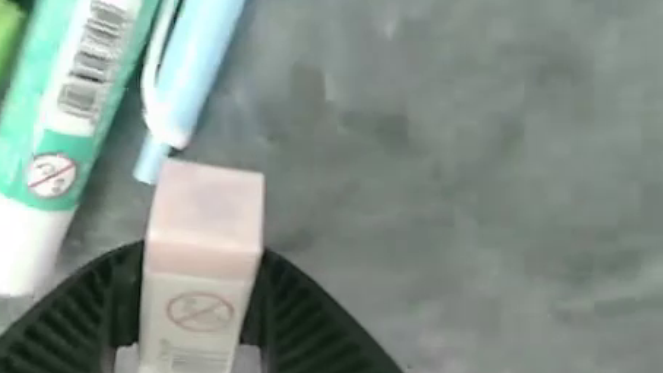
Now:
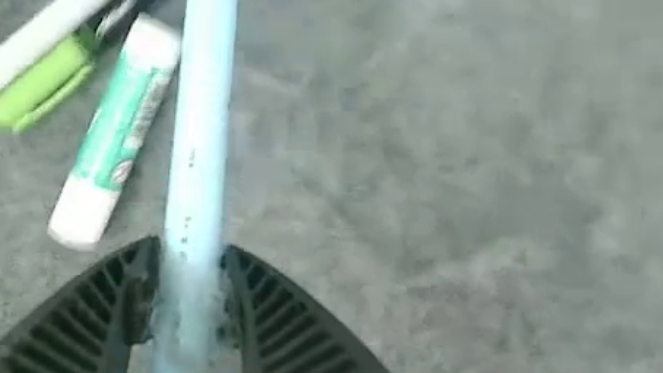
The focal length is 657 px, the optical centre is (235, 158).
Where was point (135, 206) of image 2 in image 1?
[91, 225]
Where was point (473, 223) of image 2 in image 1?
out of view
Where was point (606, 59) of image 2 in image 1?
out of view
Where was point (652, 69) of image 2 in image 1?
out of view
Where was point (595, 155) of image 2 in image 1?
out of view
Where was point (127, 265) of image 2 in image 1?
on the gripper
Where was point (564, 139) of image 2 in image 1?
out of view
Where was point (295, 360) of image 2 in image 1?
on the gripper
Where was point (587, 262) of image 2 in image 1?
out of view
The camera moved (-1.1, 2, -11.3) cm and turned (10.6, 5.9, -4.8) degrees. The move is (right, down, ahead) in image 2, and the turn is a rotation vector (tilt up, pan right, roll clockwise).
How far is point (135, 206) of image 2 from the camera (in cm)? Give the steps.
Match in image 1: (91, 225)
Lens distortion: small
With the camera's turn undone = (91, 225) rotated by (-10.6, -5.9, 4.8) degrees = (1, 339)
Parallax in x = 1 - 135 = -134 px
Pixels from centre = 1 - 235 = -234 px
Depth = (focal length * move right - pixels from centre * move ahead) / parallax = (657 * (-1.1) - (-234) * (-11.3)) / (-134) = (-722.7 - 2644.2) / (-134) = -3366.9 / (-134) = 25.1 cm
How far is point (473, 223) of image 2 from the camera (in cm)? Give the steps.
Match in image 1: out of view, so can't triangulate
Depth: about 26.5 cm
